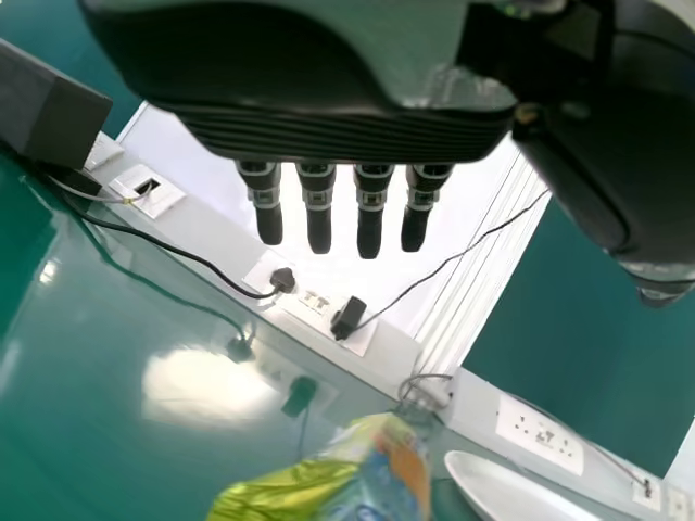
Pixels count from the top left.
- distance the spot at (345, 325) and the spot at (37, 172)
Options: 15.9 cm | 73.5 cm | 26.5 cm | 44.1 cm
- 44.1 cm
- In this image, which is closer: the spot at (637, 376) or the spot at (27, 188)?
Options: the spot at (637, 376) | the spot at (27, 188)
- the spot at (27, 188)
- How far does the spot at (37, 172) lie from the point of view of this shot?
Options: 11.2 cm | 5.7 cm | 42.3 cm | 21.8 cm
- 42.3 cm
- From where this photo was taken, how far away is the spot at (345, 325)?
Options: 96.8 cm | 52.7 cm | 28.6 cm
- 52.7 cm
- How far into the scene is the spot at (575, 259), counting from the camera?
Options: 68.8 cm | 151.3 cm
- 68.8 cm
- From the camera, how far is the spot at (627, 307)?
Options: 18.9 cm | 29.1 cm | 69.0 cm | 44.8 cm
- 69.0 cm
- So how far away from us is the spot at (314, 313) in this picture?
Options: 23.7 cm | 36.4 cm | 56.1 cm | 86.5 cm
- 56.1 cm
